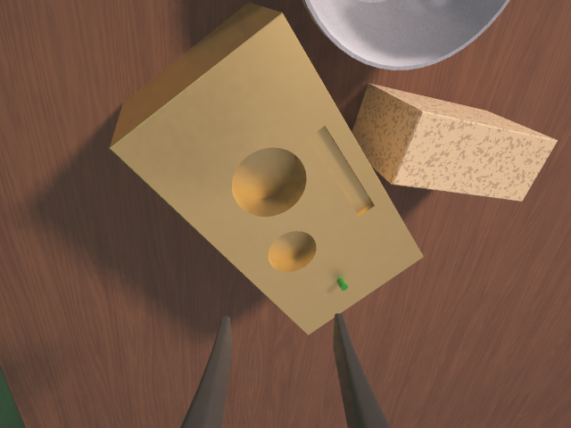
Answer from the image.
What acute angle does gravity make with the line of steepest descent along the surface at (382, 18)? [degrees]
45°.
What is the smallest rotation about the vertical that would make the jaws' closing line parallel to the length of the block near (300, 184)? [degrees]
57°.
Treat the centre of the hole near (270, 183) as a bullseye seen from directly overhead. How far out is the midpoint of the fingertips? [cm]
2.2cm.
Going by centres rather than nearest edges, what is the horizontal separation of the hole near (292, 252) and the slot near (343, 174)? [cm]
5.4cm.
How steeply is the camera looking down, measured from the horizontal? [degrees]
56°.
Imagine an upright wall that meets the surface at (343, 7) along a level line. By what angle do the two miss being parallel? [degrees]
46°.
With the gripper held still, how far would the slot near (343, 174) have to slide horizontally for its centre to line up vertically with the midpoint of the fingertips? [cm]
5.8cm.
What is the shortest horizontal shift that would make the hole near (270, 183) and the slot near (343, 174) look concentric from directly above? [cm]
4.1cm.
